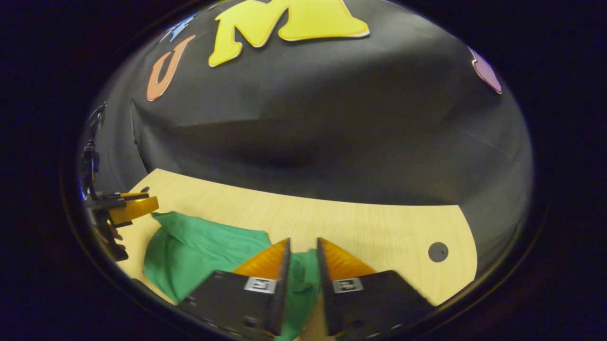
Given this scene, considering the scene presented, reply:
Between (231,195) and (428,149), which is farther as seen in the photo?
(231,195)

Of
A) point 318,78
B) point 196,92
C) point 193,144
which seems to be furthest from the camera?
point 193,144

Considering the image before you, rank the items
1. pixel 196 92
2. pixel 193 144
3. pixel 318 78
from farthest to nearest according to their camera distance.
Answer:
pixel 193 144 → pixel 196 92 → pixel 318 78

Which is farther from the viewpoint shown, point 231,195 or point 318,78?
point 231,195

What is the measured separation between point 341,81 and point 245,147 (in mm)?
251

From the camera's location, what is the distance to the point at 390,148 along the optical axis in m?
0.236

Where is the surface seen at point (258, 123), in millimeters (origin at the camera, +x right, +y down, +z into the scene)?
(-89, -114, 271)

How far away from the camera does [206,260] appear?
0.169 metres

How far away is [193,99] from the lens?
0.844 ft

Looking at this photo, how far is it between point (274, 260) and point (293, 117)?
0.790 feet

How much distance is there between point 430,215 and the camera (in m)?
0.243

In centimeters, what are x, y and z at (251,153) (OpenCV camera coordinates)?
(-12.2, -5.5, 32.7)

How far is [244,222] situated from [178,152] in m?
0.435

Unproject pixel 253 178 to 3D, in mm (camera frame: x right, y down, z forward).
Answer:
(-133, 11, 378)

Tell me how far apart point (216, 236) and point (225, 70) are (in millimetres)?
367

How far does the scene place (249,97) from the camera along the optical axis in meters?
0.237

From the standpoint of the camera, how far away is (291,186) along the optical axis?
1.180ft

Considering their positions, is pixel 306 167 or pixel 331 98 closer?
pixel 331 98

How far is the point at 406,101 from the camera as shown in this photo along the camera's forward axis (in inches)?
6.74

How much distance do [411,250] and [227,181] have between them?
49.8cm

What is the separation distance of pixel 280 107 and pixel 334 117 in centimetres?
9.6

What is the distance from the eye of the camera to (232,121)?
279mm

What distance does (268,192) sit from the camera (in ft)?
1.112
